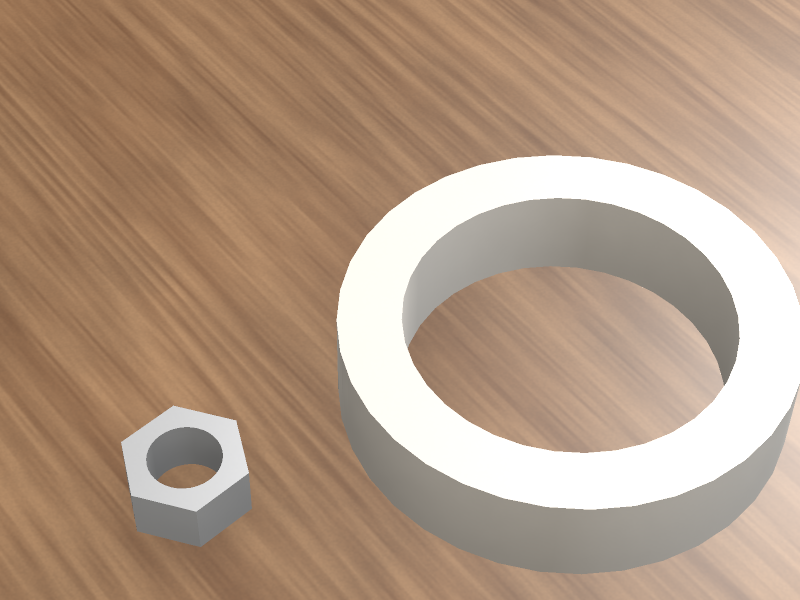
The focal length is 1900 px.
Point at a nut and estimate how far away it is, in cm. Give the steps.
Position in the image: (183, 447)
Edge pixels: (174, 406), (201, 545)
Span in the image = √((201 − 174)² + (545 − 406)²) = 142 px
True span ≈ 3.2 cm
Distance from the camera = focal length × true span / span in the image = 1900 × 3.2 / 142 = 42.8 cm
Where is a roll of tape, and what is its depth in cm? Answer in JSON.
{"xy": [556, 489], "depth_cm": 39.5}
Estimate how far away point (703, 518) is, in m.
0.407
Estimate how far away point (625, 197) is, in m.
0.453
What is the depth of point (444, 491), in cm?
40.2
